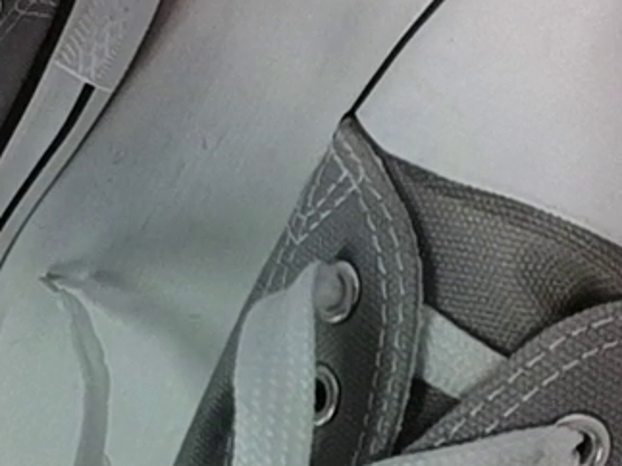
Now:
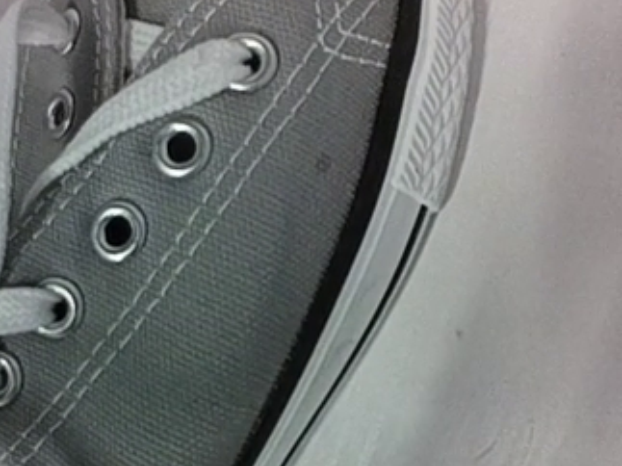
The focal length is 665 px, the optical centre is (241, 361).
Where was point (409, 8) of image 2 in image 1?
out of view
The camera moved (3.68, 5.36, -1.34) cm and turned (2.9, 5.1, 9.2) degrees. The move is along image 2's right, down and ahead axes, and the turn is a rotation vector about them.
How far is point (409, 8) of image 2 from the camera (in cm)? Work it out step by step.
Same point in image 1: out of view, so can't triangulate
Depth by eye: about 9.5 cm
